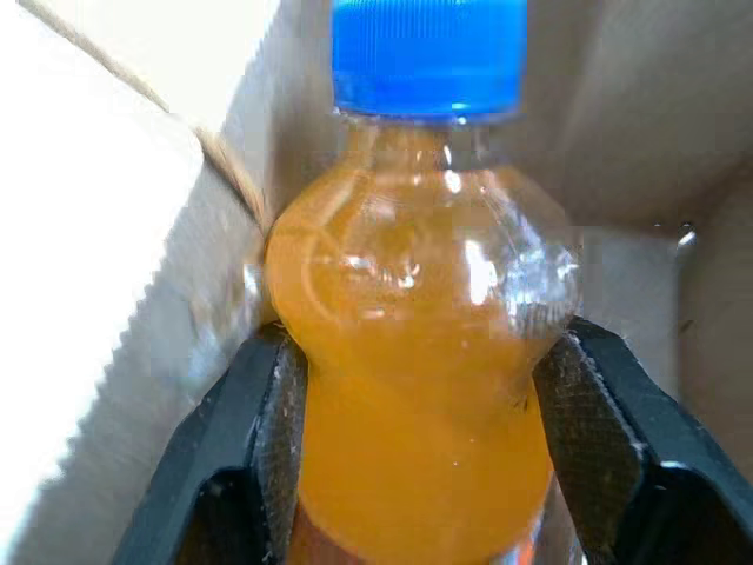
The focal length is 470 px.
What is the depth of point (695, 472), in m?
0.058
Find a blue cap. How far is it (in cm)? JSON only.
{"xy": [430, 59], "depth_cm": 6.4}
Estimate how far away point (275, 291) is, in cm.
8.7
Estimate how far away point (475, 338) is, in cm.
7.5
